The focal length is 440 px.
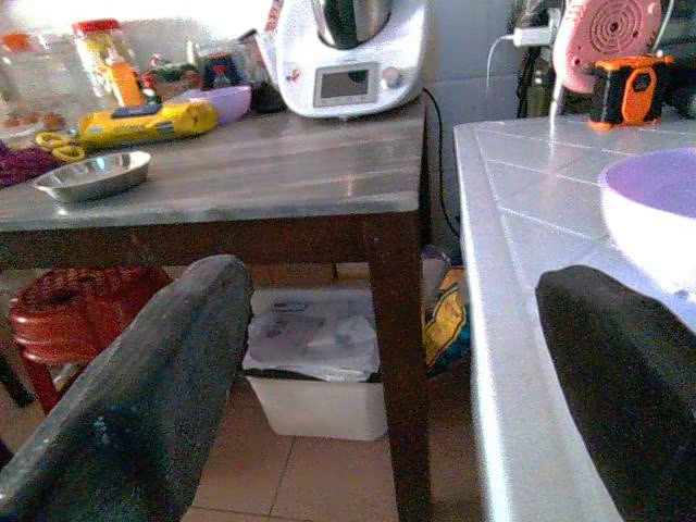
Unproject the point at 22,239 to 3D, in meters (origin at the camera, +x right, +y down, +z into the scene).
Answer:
(-0.445, -0.020, 0.600)

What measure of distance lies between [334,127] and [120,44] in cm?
67.8

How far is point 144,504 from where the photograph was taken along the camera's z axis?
6.0cm

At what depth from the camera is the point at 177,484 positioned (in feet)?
0.218

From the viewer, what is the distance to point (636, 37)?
0.601m

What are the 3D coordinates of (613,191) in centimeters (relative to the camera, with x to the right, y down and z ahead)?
(14.9, -3.5, 24.5)

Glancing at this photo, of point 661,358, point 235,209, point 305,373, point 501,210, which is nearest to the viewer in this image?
point 661,358

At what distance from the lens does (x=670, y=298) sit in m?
0.253

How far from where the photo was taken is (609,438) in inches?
2.99

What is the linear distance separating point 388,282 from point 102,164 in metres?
0.480

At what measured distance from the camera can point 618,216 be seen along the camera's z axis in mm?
248

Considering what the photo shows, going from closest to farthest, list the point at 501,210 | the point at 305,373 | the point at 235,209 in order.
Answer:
the point at 501,210, the point at 235,209, the point at 305,373

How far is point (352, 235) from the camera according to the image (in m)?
0.504

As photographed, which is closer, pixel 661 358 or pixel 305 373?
pixel 661 358

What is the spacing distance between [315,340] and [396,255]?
0.509 meters

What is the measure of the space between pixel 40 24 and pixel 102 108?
0.295 meters

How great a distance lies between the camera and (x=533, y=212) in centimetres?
38.8

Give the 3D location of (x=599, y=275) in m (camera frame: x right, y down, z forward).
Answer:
(0.052, 0.004, 0.091)

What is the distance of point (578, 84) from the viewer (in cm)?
62.4

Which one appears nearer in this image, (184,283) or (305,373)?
(184,283)

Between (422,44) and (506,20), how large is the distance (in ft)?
0.991

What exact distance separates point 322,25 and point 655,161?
0.711 m

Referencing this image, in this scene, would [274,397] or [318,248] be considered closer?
[318,248]
